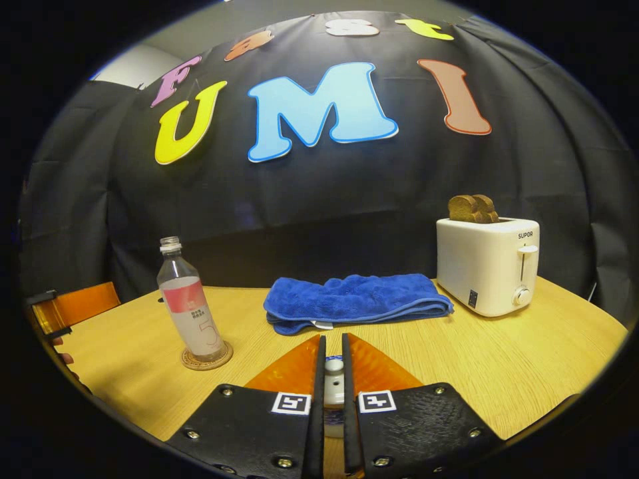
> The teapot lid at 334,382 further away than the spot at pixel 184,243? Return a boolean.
false
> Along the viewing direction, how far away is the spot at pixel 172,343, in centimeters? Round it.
approx. 25 cm
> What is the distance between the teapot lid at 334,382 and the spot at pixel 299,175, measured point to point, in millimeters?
approx. 442 mm
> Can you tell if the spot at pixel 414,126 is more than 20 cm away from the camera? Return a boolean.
true
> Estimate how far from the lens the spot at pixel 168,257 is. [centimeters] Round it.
approx. 20 cm
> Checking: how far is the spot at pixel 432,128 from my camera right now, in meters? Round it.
approx. 0.38 m
